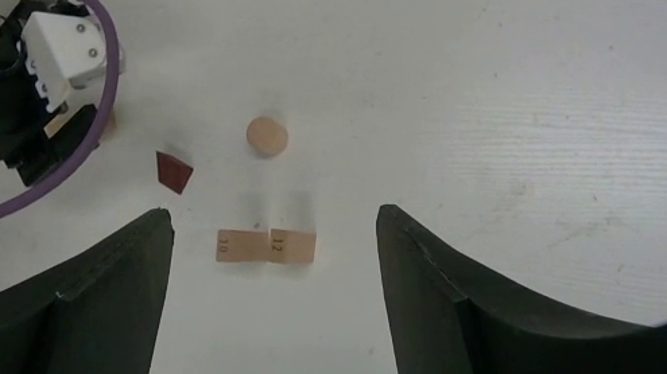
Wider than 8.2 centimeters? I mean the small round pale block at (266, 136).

Nope.

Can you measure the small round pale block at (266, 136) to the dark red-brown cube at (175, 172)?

9.7 centimeters.

